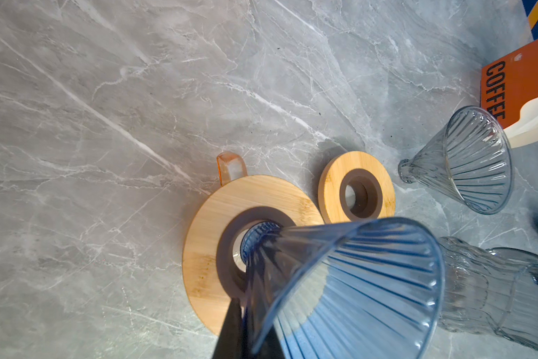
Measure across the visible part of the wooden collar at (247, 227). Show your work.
True size: about 9.1 cm
Edges: (187, 295), (289, 182)
Size in pixels = sqrt((289 - 187)^2 + (295 - 182)^2) = 152 px
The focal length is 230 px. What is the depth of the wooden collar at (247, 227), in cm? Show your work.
Depth = focal length * true size / size in pixels = 230 * 9.1 / 152 = 13.8 cm
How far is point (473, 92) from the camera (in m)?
0.39
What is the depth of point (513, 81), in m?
0.35
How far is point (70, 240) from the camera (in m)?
0.20
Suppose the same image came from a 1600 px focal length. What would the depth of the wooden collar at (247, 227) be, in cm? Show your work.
Depth = focal length * true size / size in pixels = 1600 * 9.1 / 152 = 95.8 cm
